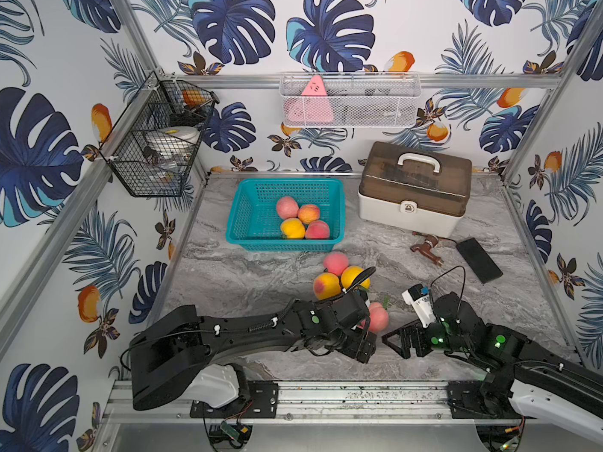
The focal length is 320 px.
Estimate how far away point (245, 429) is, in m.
0.74
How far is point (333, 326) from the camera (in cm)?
62.0
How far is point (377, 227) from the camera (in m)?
1.08
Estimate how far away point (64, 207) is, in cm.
63.0
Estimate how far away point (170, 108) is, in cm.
98.6
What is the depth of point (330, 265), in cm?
93.1
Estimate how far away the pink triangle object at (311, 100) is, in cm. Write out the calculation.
Real size ≈ 12.4 cm
Edge pixels: (311, 77), (311, 122)
Apparent size = 122 - 77 = 45 px
Distance from the camera = focal length · real size / apparent size = 320 · 12.4 / 45 = 88.2 cm
